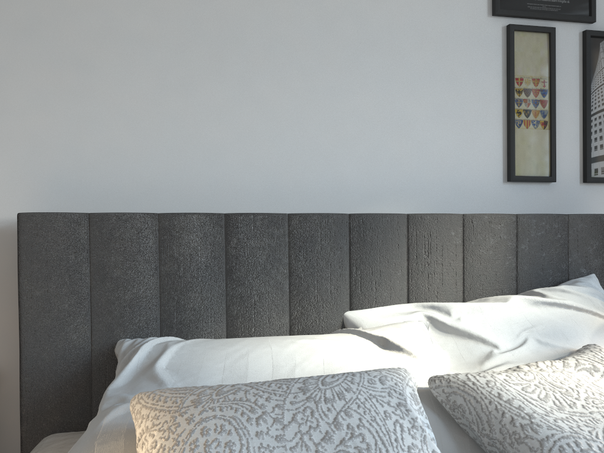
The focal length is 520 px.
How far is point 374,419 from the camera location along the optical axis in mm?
819

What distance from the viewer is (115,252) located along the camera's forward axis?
1.31 meters

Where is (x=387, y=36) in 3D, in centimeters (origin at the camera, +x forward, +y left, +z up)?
(161, -26, 62)

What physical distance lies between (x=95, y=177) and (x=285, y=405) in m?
0.95

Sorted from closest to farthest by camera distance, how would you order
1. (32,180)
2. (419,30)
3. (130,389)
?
(130,389) < (32,180) < (419,30)

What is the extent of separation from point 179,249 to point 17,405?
2.09 ft

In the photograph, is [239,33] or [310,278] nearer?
[310,278]

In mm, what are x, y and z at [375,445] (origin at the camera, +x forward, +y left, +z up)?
(777, -109, -311)

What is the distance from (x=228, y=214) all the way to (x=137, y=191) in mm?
305

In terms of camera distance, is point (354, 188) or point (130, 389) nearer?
point (130, 389)

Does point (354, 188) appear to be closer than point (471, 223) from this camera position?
No

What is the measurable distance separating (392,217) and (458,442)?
67 centimetres

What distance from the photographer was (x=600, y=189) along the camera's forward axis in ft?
5.76

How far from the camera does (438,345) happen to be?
1.35 m

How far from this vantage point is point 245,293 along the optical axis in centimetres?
138

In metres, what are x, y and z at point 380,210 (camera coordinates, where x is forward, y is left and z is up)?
(1.62, -0.24, 0.08)

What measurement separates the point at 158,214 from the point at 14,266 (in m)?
0.45

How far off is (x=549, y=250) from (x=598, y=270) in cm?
18

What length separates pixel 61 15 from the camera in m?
1.44

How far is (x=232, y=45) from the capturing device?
1527 mm

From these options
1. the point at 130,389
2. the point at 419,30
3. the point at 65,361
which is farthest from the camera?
the point at 419,30

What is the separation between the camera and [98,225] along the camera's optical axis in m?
1.31

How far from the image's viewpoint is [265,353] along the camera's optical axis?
1.18 m
